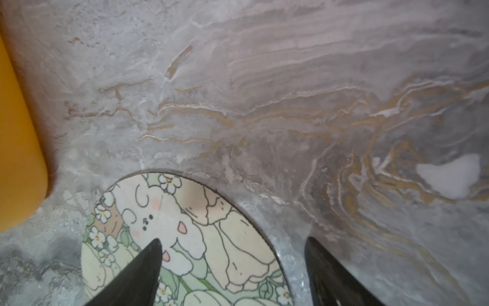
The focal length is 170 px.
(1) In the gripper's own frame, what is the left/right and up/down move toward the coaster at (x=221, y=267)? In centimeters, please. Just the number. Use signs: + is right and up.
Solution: [-1.1, -3.0]
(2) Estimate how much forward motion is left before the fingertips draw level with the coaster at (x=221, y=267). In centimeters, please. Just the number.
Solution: 0.8
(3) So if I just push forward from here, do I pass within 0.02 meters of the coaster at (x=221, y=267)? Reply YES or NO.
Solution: NO
